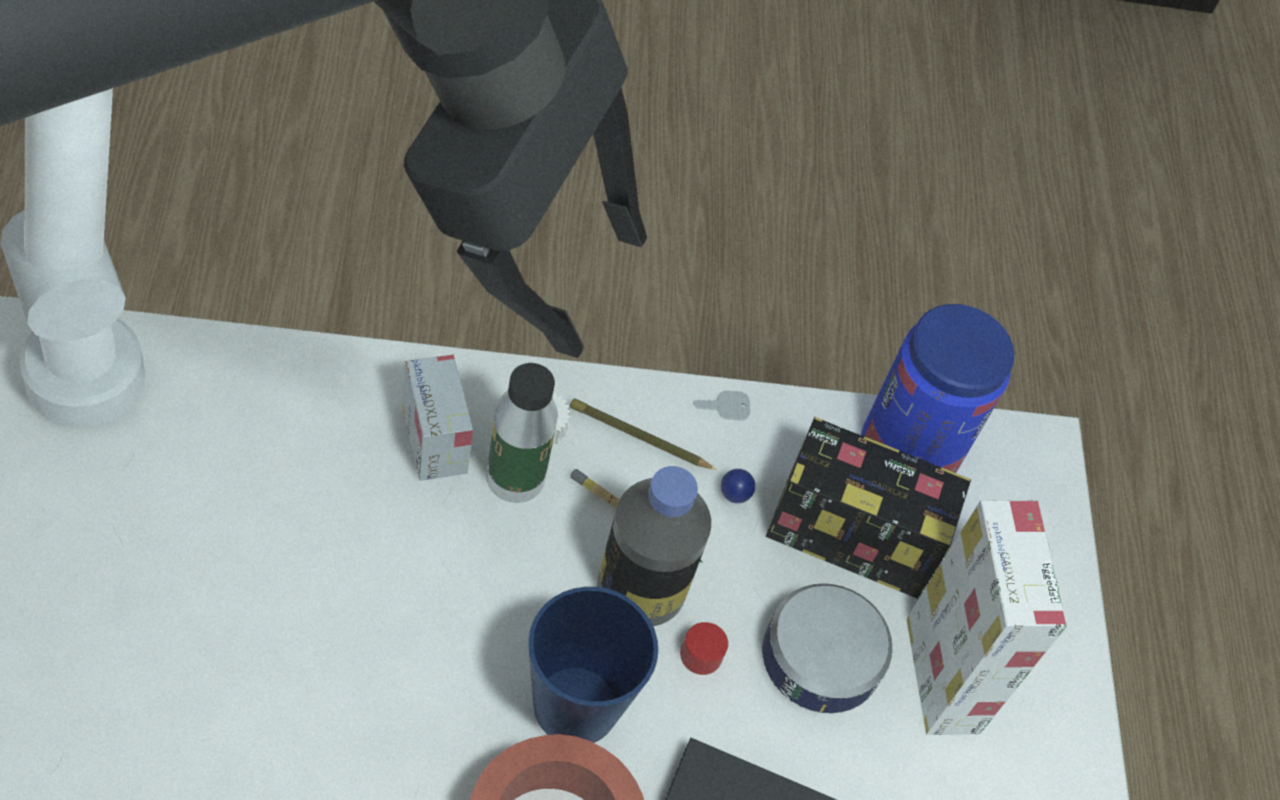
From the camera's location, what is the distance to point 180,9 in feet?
1.732

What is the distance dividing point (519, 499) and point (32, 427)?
342 mm

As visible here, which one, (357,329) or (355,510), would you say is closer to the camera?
(355,510)

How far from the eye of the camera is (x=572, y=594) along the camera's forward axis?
108.4cm

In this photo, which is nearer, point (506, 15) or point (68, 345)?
point (506, 15)

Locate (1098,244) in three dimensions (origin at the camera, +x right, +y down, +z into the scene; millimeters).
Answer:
(641, -217, 2399)

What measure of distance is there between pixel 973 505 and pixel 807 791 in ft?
0.919

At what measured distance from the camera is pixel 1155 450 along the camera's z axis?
221.6cm

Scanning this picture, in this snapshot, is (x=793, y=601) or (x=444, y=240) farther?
(x=444, y=240)

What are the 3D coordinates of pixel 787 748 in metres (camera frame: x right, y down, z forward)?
(0.099, 0.233, 1.148)

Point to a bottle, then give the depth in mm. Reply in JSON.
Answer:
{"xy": [657, 542], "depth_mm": 1098}

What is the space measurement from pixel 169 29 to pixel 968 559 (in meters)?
0.703

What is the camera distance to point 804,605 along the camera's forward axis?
1170 millimetres

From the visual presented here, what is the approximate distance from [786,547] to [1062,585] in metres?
0.205

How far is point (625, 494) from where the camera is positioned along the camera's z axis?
1123 mm

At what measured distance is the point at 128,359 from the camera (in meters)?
1.197

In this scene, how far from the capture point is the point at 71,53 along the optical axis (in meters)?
0.495

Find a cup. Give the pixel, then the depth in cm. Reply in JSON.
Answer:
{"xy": [589, 660], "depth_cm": 114.5}

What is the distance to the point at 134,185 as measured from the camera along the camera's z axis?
7.235 ft
